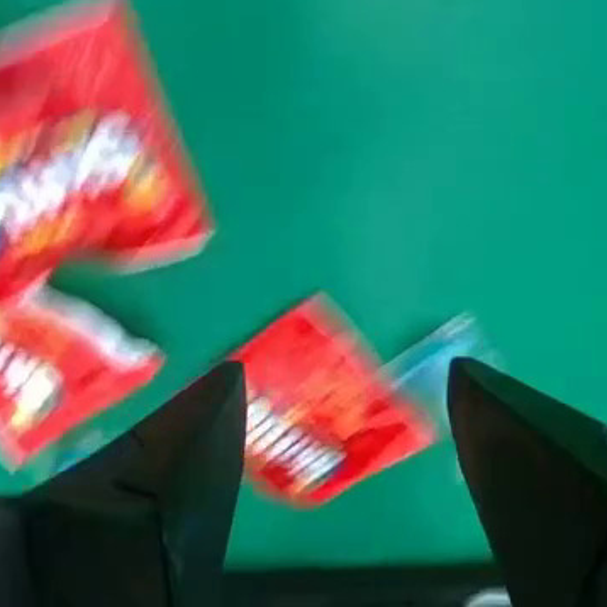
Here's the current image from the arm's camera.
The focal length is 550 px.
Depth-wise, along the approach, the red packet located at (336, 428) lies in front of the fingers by 9 cm.
